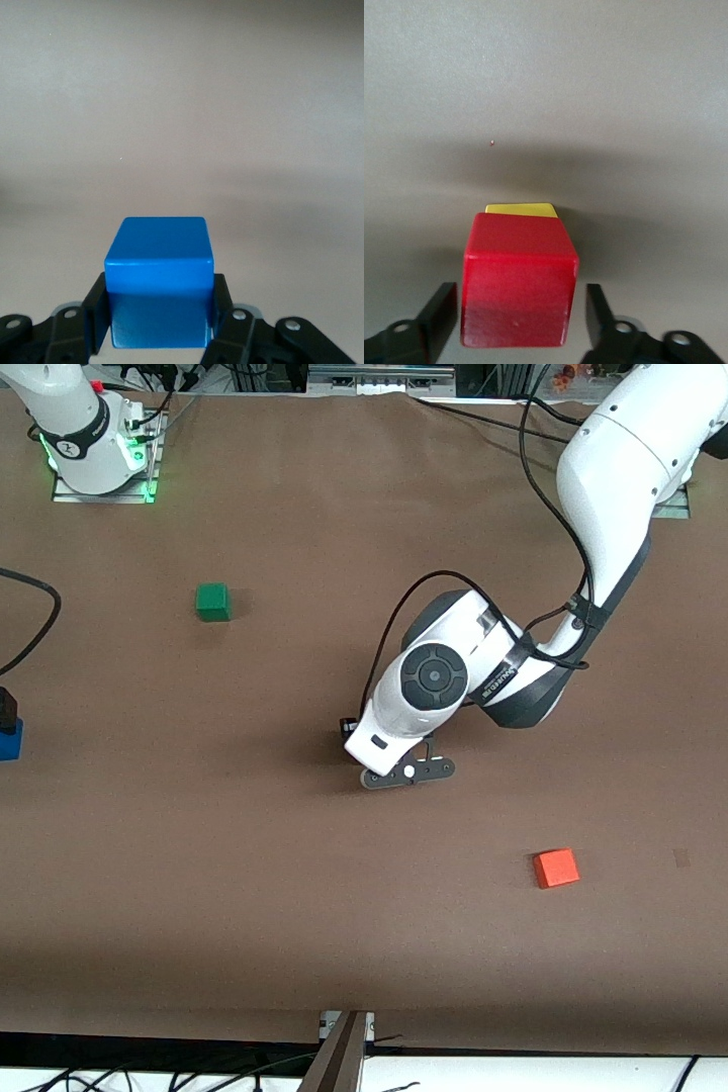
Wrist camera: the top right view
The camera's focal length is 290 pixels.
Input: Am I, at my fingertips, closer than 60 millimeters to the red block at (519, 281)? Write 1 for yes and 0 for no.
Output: 1
